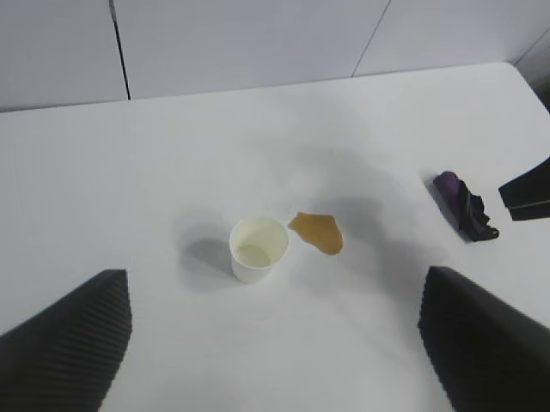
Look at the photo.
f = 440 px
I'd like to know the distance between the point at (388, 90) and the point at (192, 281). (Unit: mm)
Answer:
~527 mm
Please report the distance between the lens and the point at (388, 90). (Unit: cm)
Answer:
~86.1 cm
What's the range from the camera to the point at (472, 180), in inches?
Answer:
~30.5 in
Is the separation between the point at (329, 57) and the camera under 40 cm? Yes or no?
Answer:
no
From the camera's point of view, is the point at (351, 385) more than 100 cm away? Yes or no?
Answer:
no
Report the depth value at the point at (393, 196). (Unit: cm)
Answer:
~72.8 cm
